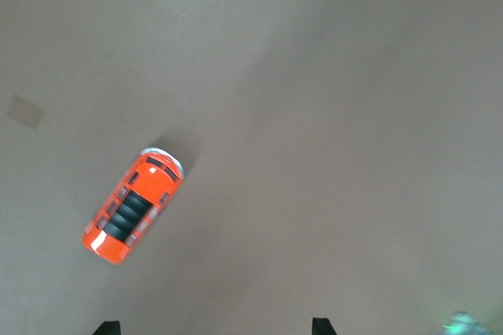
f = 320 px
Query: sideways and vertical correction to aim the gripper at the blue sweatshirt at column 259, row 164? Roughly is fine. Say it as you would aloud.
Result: not visible
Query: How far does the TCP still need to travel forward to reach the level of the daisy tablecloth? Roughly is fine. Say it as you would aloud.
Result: no daisy tablecloth in view
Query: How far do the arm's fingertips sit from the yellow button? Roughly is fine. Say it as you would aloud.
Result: not in this picture
